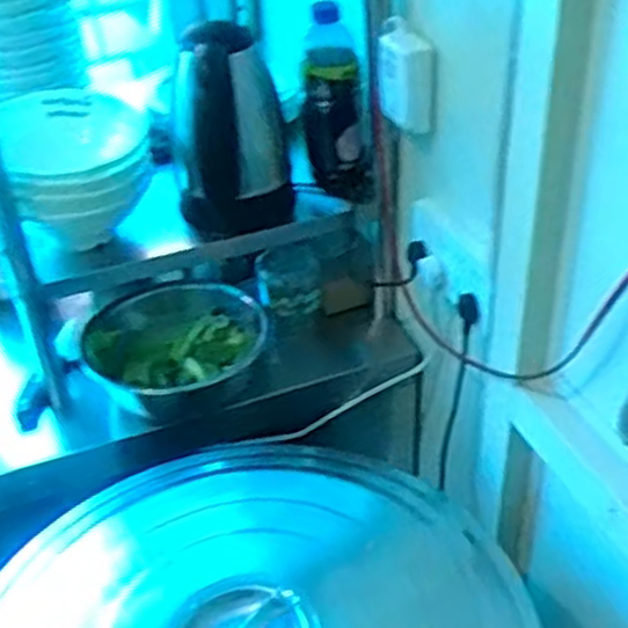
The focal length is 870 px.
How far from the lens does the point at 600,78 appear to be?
0.733 meters

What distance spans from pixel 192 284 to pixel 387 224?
0.289 m

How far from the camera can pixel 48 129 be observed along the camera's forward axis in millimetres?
1104

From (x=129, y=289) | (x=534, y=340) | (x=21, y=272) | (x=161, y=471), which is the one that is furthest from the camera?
(x=129, y=289)

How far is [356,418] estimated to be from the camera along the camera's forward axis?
122.5cm

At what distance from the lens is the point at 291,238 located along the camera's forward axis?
115.2cm

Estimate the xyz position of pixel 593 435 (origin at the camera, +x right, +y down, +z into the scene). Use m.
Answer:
(0.297, 0.129, 0.909)

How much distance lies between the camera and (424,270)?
1.081 metres

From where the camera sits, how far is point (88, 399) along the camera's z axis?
116.8 centimetres

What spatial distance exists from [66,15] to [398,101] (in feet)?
1.672

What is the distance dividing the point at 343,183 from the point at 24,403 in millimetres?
503

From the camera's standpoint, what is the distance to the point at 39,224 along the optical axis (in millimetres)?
1027

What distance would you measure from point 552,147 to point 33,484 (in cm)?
73.2

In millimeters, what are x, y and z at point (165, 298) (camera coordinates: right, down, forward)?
(-207, -22, 1229)

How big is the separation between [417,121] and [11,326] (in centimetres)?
71.4

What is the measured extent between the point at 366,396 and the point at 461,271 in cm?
26.5

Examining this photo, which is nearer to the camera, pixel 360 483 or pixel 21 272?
pixel 360 483

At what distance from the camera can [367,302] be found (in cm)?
127.6

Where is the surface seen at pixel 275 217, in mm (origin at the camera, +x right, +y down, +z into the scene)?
(-50, -125, 1130)

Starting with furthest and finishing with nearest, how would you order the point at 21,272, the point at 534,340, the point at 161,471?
the point at 21,272 → the point at 161,471 → the point at 534,340

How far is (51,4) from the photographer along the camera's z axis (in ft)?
3.994

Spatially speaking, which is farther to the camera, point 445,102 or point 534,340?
point 445,102
